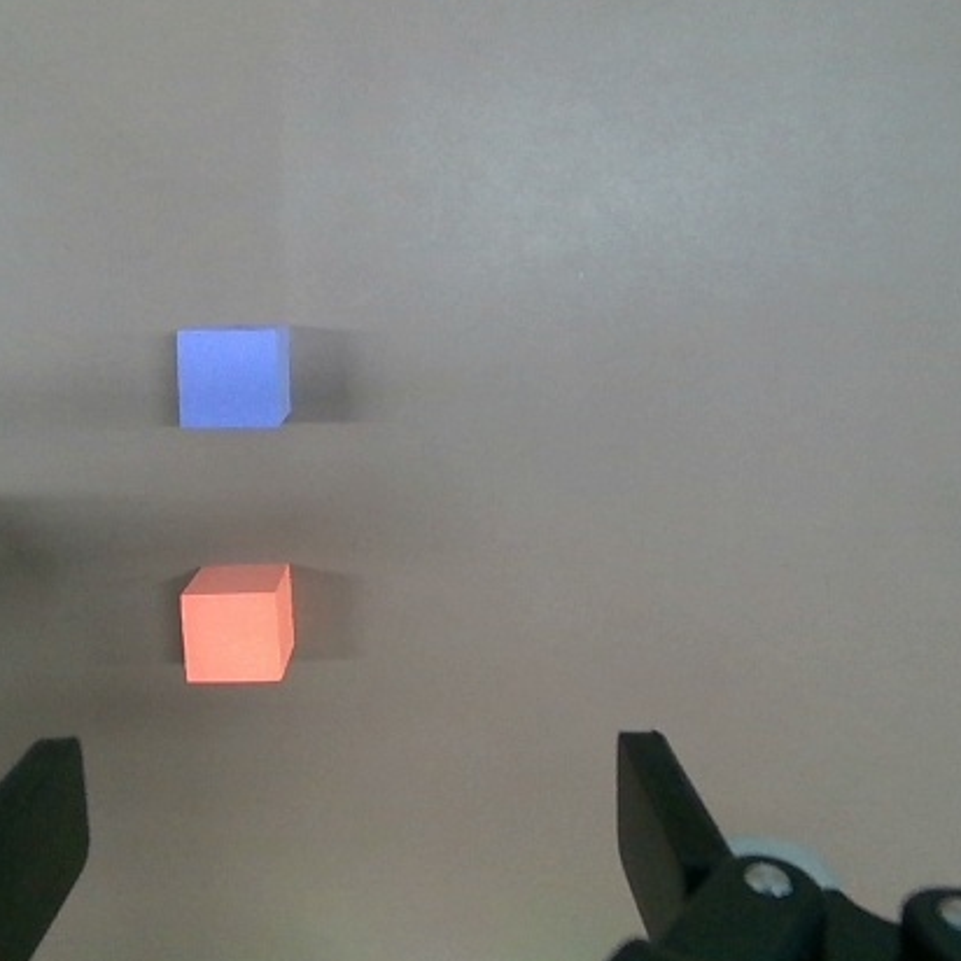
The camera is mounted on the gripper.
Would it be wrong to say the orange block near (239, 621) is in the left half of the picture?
no
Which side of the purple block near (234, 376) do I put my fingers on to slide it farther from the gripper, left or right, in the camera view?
right
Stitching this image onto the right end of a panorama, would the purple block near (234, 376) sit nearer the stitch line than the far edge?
yes
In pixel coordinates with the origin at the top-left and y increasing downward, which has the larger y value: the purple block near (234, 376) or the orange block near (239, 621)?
the orange block
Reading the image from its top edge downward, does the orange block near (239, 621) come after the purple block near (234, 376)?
yes
